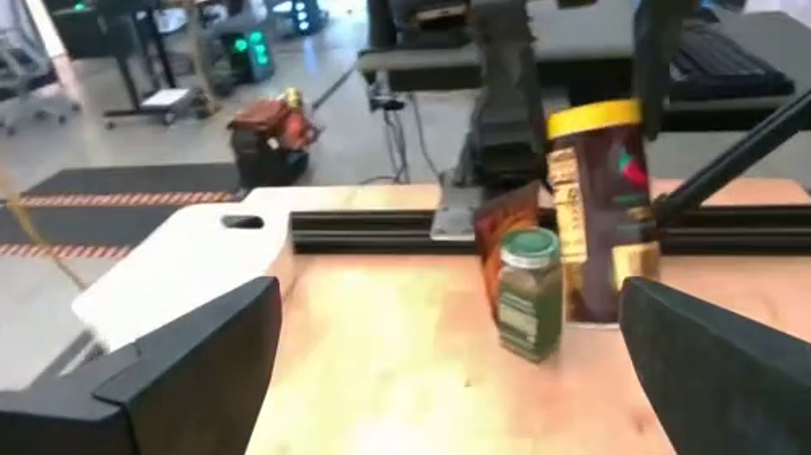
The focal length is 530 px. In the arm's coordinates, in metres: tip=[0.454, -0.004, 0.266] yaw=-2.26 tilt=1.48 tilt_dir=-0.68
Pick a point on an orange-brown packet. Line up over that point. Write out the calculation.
Orange-brown packet: pixel (507, 223)
Where the gripper would land: below the image
Offset right in the image: about 0.065 m
Offset up in the image: about 0.321 m
Image right, in the arm's axes = (cos(yaw), sin(yaw)) = (cos(-2.26), sin(-2.26)) = (-0.636, -0.772)
Image up, in the arm's axes = (-sin(yaw), cos(yaw)) = (0.772, -0.636)
Move = offset right * image right + offset up * image up = 0.065 * (-0.636, -0.772) + 0.321 * (0.772, -0.636) = (0.206, -0.254) m
New position = tip + move = (0.454, -0.004) + (0.206, -0.254) = (0.660, -0.258) m
Length of the move = sqrt(0.206^2 + (-0.254)^2) = 0.327 m
Lined up before moving (within 0.02 m)? 0.327 >= 0.02, so no
